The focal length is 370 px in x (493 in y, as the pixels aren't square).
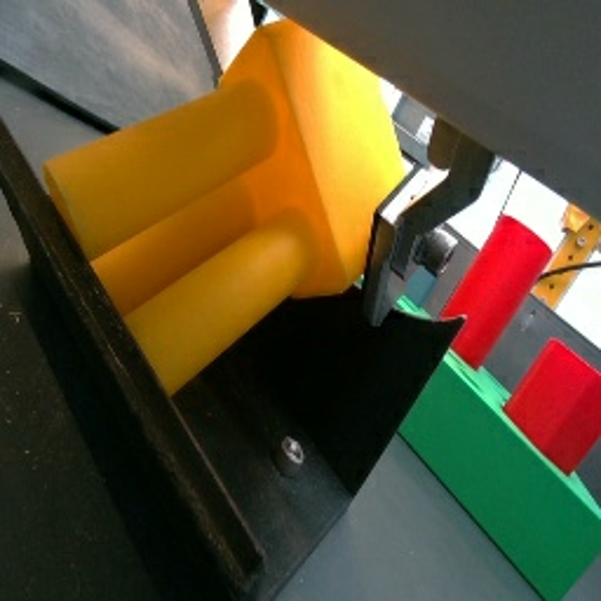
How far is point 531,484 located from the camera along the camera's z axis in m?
0.220

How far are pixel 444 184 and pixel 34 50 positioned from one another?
29.1cm

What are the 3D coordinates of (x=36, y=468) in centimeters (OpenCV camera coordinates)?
(-5.9, 2.9, 8.4)

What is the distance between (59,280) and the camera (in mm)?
79

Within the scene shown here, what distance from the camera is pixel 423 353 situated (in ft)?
0.447

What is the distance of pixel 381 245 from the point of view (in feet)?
0.371

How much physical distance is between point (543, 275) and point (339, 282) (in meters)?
0.549

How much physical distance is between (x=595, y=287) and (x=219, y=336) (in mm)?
1494

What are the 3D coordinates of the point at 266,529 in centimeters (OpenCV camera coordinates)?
(-0.8, 5.0, 10.7)

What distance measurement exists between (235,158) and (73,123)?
0.226m

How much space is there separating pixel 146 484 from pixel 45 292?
6.7 centimetres

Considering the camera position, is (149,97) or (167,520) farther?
(149,97)

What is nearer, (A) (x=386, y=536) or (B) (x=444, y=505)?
(A) (x=386, y=536)

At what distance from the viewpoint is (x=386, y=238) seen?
0.363 feet

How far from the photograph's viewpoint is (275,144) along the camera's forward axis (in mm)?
115

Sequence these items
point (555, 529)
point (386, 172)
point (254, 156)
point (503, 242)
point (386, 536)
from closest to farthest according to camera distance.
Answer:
point (254, 156) < point (386, 172) < point (386, 536) < point (555, 529) < point (503, 242)

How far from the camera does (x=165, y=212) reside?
10.1 cm

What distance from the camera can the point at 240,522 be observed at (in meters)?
0.057

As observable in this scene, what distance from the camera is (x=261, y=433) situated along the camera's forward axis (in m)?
0.138

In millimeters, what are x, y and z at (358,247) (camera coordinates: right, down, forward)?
(22, -14, 127)

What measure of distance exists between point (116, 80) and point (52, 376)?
27.2 cm

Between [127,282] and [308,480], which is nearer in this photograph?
[127,282]

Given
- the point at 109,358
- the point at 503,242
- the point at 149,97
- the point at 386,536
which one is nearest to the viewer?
the point at 109,358
